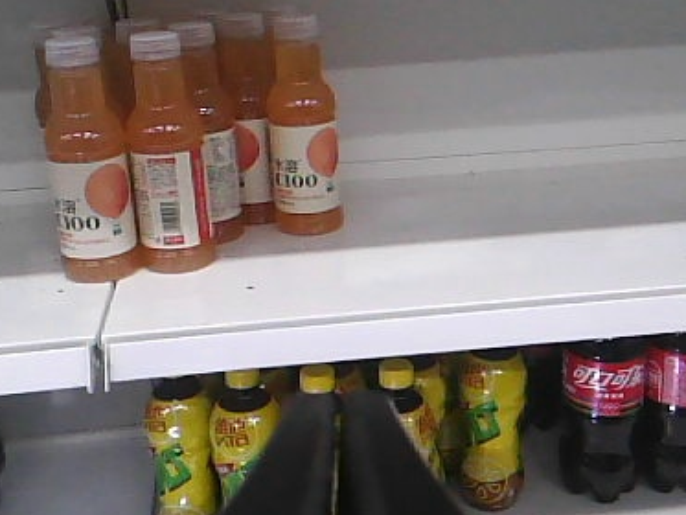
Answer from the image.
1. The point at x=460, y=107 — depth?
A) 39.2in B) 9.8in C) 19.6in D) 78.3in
A)
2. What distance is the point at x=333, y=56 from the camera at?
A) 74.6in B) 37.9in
B)
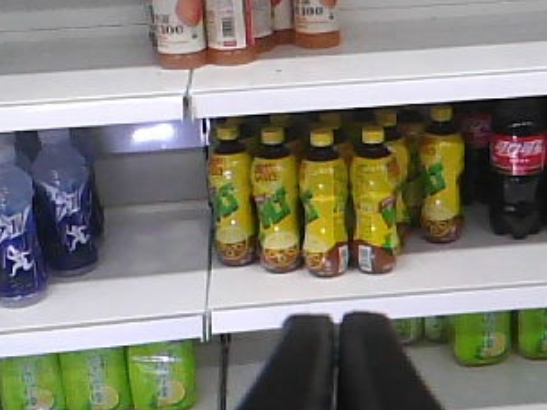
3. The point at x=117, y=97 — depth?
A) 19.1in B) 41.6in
B)
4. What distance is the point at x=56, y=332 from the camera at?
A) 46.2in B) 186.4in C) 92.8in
A)
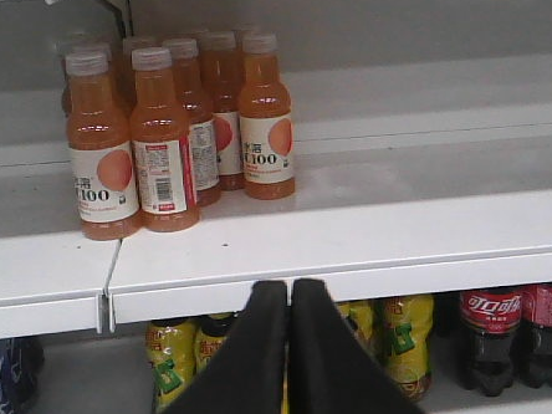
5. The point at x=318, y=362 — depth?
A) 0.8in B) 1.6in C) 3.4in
C)
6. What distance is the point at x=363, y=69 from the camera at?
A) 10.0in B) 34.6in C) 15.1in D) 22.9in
B)
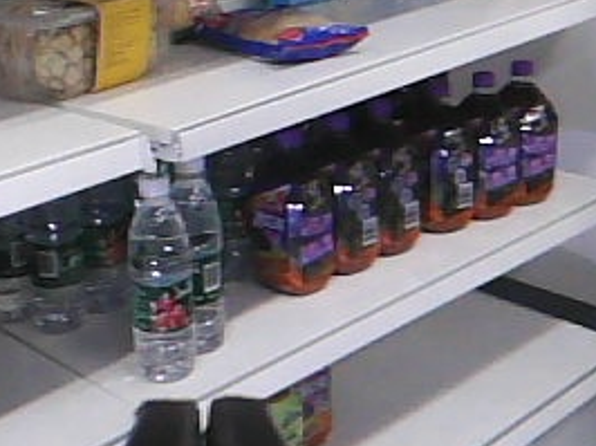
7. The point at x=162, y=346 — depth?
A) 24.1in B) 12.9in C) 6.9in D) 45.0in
D)
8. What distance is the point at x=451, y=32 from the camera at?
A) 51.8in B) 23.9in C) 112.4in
A)
